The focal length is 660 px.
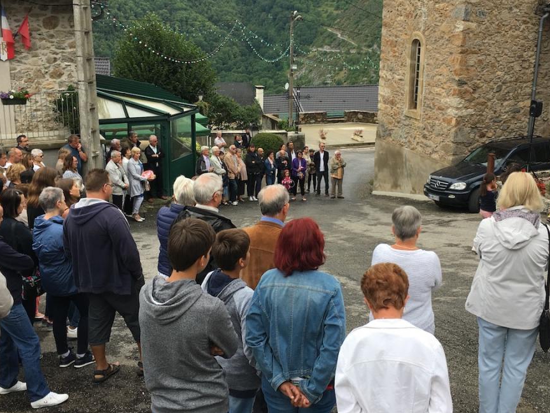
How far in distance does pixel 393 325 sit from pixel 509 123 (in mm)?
16341

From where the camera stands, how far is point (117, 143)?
481 inches

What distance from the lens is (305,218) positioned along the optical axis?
336 cm

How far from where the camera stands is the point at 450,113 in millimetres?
17169

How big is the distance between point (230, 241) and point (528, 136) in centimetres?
1571

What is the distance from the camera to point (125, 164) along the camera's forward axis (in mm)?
12017

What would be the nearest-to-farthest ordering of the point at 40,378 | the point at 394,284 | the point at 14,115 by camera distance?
the point at 394,284 < the point at 40,378 < the point at 14,115

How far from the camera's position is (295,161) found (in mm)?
16442

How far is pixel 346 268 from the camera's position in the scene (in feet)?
29.0

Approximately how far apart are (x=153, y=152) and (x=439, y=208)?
22.5ft

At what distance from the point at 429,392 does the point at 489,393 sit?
5.55 feet

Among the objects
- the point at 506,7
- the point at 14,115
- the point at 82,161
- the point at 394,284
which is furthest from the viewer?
the point at 506,7

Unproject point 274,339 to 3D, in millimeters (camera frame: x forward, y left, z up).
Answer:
(3357, 3, -665)

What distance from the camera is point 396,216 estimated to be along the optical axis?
13.0ft

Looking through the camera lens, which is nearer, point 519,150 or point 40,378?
point 40,378

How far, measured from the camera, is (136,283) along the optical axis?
5.18m

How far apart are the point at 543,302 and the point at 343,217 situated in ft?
32.2

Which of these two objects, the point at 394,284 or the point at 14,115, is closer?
the point at 394,284

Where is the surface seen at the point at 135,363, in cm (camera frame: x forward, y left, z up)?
(569, 117, -132)

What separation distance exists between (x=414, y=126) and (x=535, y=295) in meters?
15.5

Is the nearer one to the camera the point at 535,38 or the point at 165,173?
the point at 165,173

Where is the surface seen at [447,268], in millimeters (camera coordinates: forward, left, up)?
(8596, -2262, -811)

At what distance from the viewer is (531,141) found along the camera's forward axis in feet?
52.2
